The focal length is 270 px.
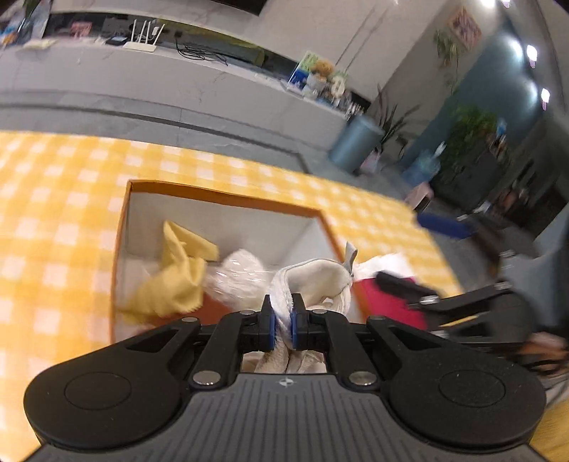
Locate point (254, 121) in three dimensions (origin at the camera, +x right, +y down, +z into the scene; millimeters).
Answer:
(-193, -745, 1589)

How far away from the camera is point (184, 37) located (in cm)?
121.0

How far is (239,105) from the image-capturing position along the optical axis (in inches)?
58.06

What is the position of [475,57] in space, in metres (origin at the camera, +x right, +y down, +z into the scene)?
(1.816, -1.718, 1.575)

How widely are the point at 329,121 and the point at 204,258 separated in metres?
1.71

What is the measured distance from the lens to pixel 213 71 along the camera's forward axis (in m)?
1.26

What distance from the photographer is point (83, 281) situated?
0.720ft

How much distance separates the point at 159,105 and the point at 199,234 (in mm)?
1448

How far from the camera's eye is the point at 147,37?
1.07 metres

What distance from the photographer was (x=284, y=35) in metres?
1.36

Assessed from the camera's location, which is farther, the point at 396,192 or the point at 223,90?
the point at 396,192

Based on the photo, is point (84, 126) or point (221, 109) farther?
point (221, 109)

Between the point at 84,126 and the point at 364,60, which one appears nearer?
the point at 84,126

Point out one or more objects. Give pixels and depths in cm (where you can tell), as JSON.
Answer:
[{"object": "white cloth", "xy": [313, 280]}, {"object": "box", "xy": [221, 194], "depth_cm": 23.9}, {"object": "yellow cloth", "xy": [177, 269], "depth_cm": 24.2}, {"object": "check tablecloth", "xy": [64, 170], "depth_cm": 28.3}]

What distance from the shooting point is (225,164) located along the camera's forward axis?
477mm

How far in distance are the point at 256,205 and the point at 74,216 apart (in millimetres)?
235

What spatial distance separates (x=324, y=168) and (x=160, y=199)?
156.9 cm

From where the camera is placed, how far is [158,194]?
21.5cm
